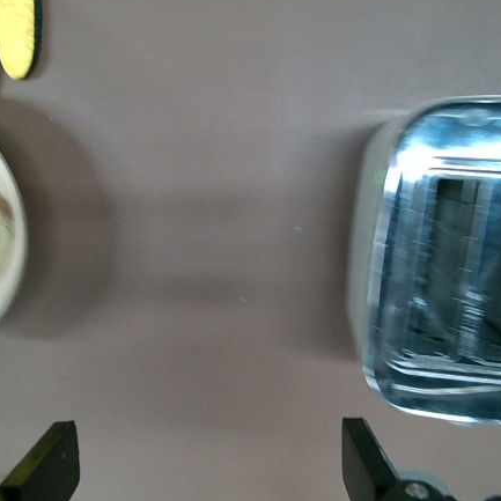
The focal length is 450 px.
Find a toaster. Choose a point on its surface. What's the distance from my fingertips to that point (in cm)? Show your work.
Where the fingertips would meet: at (210, 427), depth ≈ 16.4 cm
Toaster: at (480, 199), depth ≈ 32.1 cm
Ahead = object depth - fingertip depth = 32.1 - 16.4 = 15.7 cm
Right of the fingertips ≈ 18.4 cm
Down from the fingertips ≈ -10.7 cm
Total distance = √(ahead² + right² + down²) = √(15.7² + 18.4² + (-10.7)²) = 26.4 cm
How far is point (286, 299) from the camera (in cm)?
53.8
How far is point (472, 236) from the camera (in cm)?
33.2
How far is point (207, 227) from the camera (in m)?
0.53
